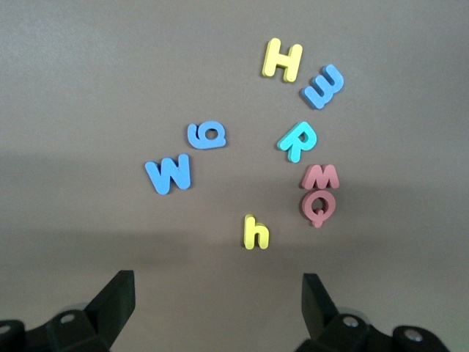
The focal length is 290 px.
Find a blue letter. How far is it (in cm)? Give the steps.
Location: (179, 174)
Edges: (150, 179), (189, 170)
Size in the image = sqrt((189 - 150)**2 + (179 - 170)**2) = 40 px
Real size ~ 3.5 cm
Distance = focal length * real size / size in the image = 290 * 3.5 / 40 = 25.4 cm
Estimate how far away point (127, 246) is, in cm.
26.8
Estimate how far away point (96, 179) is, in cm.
25.1
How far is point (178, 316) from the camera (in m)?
0.29
